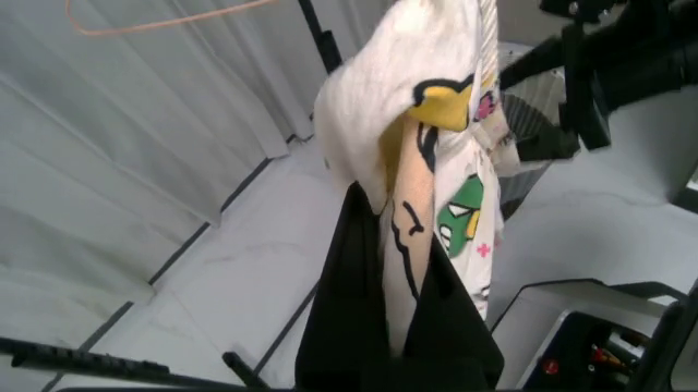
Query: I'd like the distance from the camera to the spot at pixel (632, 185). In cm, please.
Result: I'd estimate 109.8 cm.
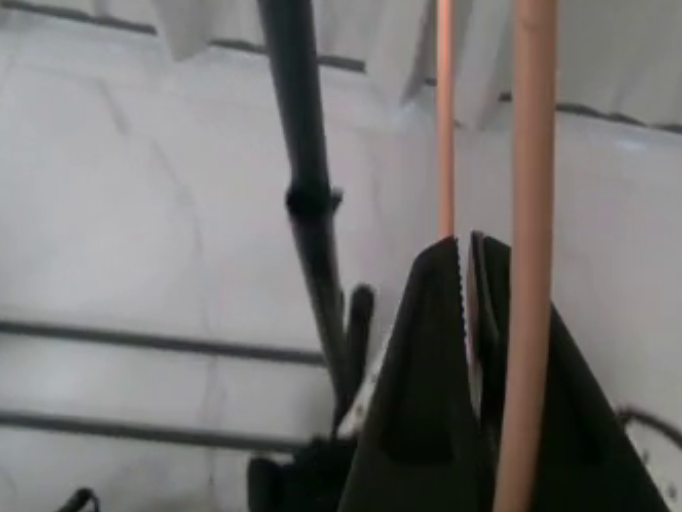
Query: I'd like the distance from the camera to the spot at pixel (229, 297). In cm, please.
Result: I'd estimate 113.4 cm.
